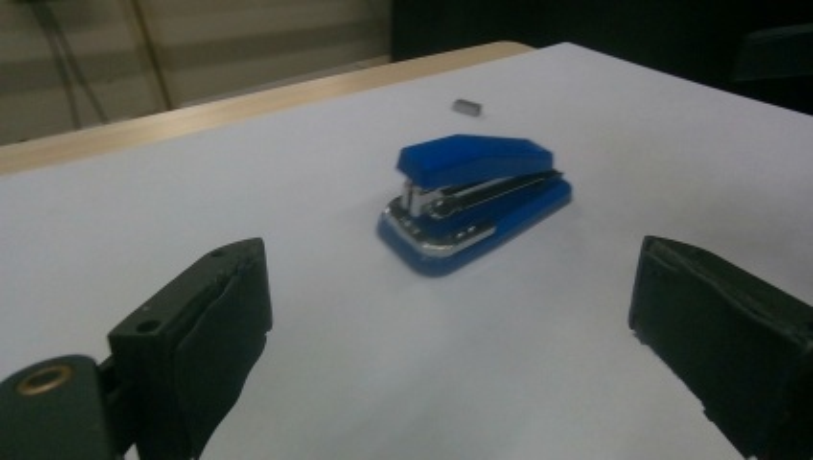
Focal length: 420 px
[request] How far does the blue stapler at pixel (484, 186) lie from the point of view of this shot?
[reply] approx. 24.4 centimetres
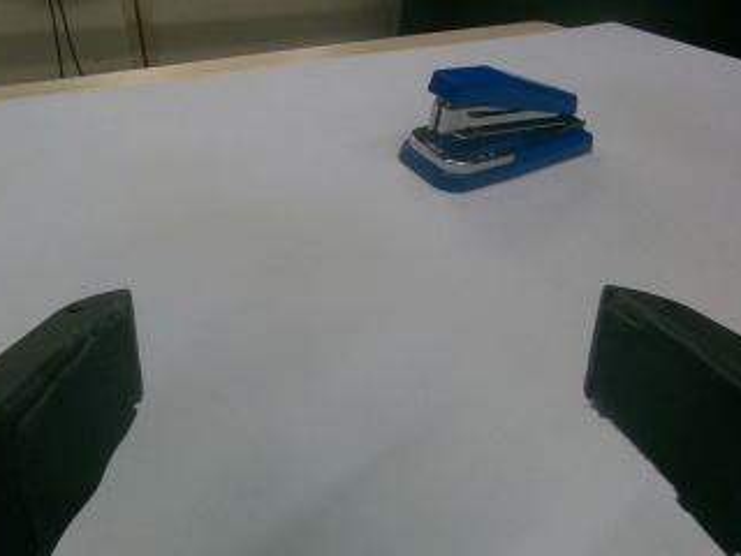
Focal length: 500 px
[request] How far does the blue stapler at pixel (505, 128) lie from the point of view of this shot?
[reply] approx. 30.5 centimetres
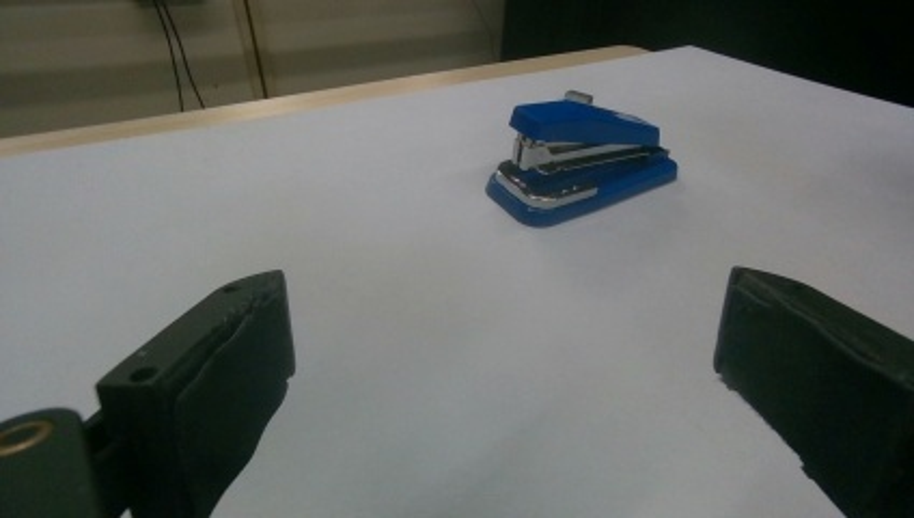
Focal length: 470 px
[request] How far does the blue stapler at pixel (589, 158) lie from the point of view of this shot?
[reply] approx. 29.0 centimetres
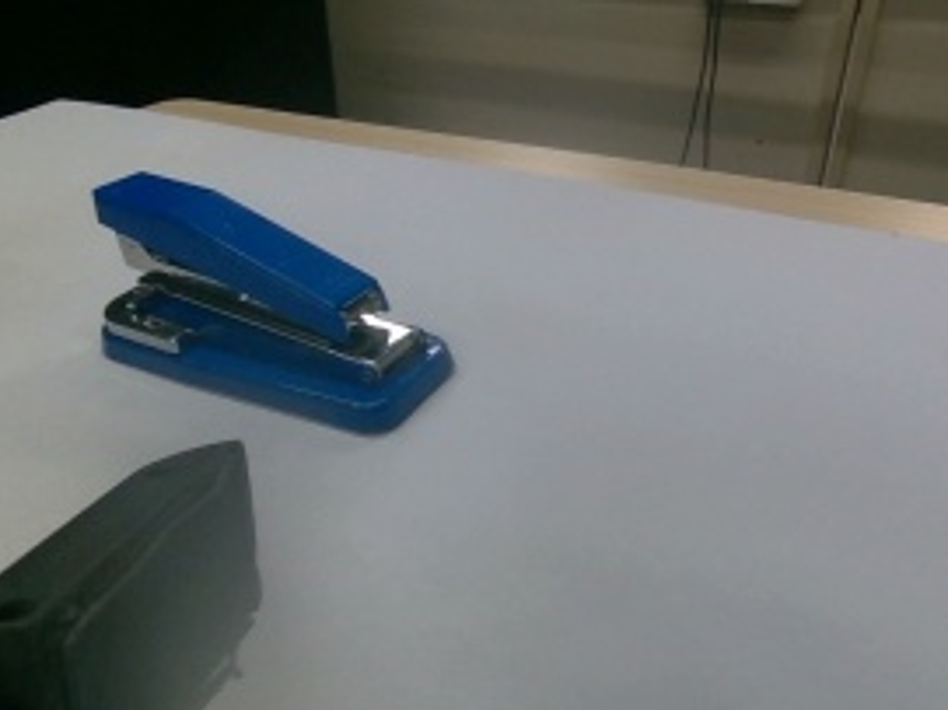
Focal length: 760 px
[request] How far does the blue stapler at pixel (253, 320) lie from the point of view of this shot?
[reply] approx. 25.9 centimetres
